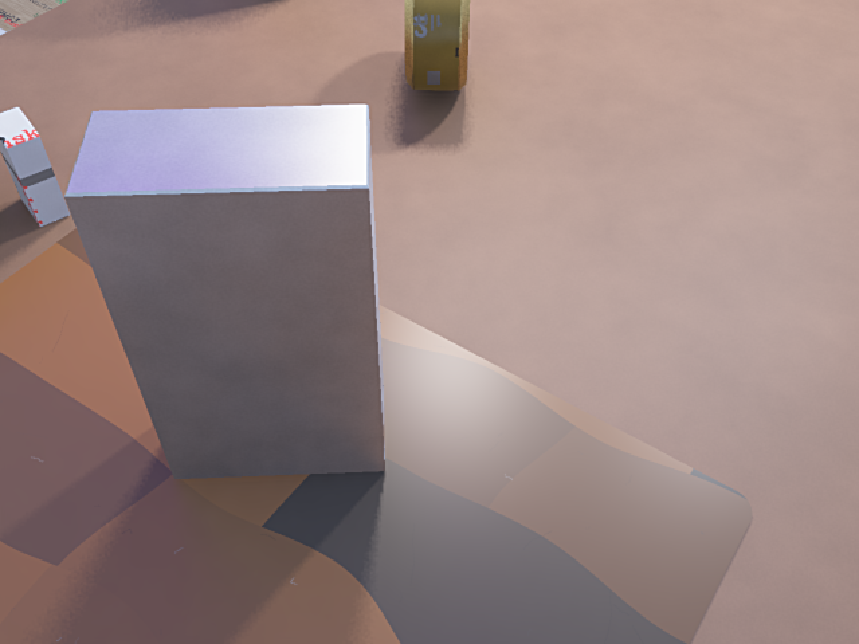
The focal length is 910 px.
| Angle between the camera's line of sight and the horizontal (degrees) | 49° |
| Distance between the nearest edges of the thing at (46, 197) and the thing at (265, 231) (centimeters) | 14.5 cm |
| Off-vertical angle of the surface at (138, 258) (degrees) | 0° |
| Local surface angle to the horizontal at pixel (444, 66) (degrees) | 80° |
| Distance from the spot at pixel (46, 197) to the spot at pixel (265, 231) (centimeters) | 24.2 cm |
